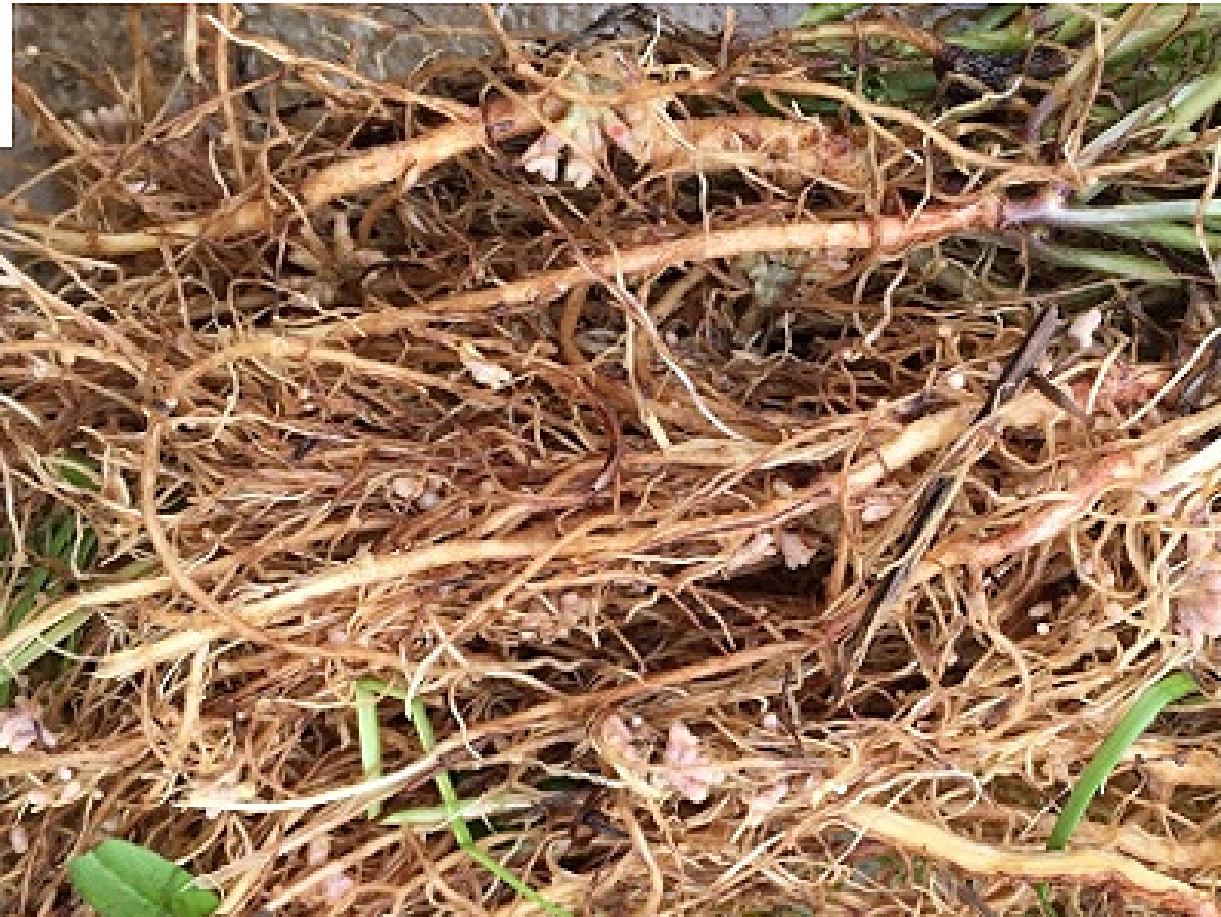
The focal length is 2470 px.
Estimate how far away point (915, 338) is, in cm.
32.7
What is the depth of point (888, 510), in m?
0.319
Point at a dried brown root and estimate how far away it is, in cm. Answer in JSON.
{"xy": [1087, 872], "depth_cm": 32.4}
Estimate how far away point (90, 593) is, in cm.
31.9
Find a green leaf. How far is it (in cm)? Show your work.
Location: (139, 890)
Endpoints: (72, 863), (210, 912)
Size in the image = √((210 - 72)² + (912 - 863)²) = 146 px
Actual size ≈ 1.9 cm
Depth = focal length · actual size / size in the image = 2470 · 1.9 / 146 = 32.1 cm
